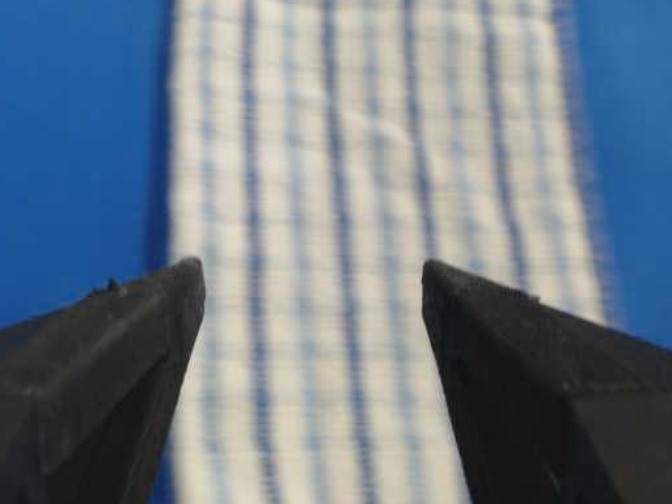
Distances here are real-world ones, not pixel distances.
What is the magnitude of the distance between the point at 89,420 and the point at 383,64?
188 millimetres

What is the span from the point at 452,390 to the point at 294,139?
0.129 meters

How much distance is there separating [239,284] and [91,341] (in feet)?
0.428

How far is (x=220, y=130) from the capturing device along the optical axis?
254 millimetres

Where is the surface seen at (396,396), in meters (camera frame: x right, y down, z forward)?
(0.017, 0.041, 0.237)

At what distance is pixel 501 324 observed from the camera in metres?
0.120

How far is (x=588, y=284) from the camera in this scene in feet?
0.849

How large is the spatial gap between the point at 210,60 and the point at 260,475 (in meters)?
0.128

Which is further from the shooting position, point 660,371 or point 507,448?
point 507,448

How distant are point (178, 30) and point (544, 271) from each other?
0.138 meters

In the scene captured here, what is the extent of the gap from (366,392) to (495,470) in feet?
0.359

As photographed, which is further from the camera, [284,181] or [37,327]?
[284,181]

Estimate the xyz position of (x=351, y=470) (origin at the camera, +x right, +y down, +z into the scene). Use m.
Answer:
(0.004, 0.060, 0.228)

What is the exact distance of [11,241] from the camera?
0.236 m

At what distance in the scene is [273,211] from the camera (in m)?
0.248

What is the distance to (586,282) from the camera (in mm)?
259

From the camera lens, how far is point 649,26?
0.980 feet

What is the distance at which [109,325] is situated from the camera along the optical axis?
0.118 m

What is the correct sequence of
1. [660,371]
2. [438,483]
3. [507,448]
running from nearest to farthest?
[660,371] → [507,448] → [438,483]

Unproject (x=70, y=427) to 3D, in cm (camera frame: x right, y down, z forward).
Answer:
(-3.1, 2.1, 9.7)

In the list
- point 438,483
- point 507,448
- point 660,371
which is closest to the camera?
point 660,371

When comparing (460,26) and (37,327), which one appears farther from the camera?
(460,26)

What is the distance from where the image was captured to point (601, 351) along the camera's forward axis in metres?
0.107
